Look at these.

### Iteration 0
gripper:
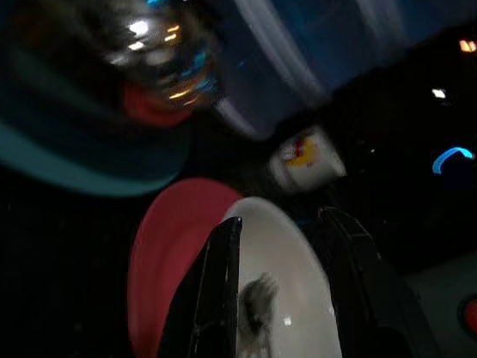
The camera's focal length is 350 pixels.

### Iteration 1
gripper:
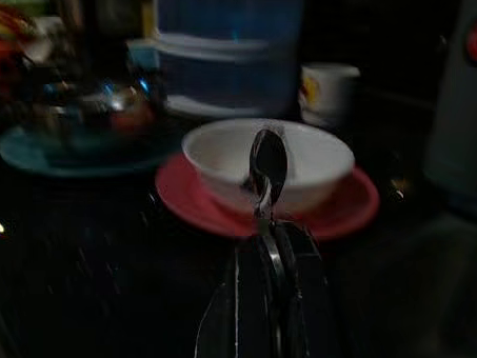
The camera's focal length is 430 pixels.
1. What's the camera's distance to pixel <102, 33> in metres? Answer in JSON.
{"result_m": 0.824}
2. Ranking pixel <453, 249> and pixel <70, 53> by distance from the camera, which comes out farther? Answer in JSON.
{"result": "pixel <70, 53>"}
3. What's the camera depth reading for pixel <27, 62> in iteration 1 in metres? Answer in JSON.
{"result_m": 0.764}
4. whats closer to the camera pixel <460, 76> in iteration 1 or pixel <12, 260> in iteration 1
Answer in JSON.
{"result": "pixel <12, 260> in iteration 1"}
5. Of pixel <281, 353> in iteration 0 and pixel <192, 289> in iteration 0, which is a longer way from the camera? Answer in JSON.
{"result": "pixel <281, 353> in iteration 0"}
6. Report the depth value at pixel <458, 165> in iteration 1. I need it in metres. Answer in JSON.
{"result_m": 0.442}
